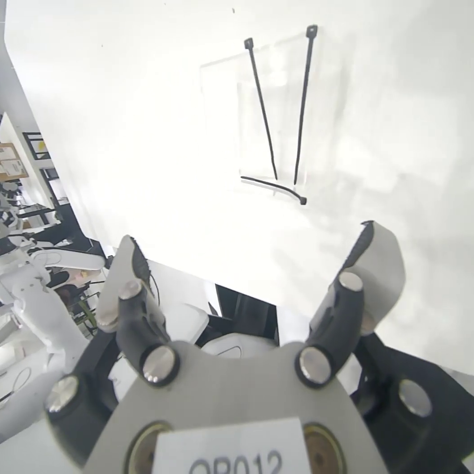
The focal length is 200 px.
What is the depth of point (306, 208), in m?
0.182
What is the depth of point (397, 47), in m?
0.117
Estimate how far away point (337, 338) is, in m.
0.066
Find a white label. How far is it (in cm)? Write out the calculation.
Position in the image: (264, 446)
Opposite edges: (156, 445), (305, 445)
Size in pixels = 305 - 156 = 149 px
Physical size: about 3.3 cm
Distance from the camera = focal length * physical size / size in pixels = 200 * 3.3 / 149 = 4.4 cm
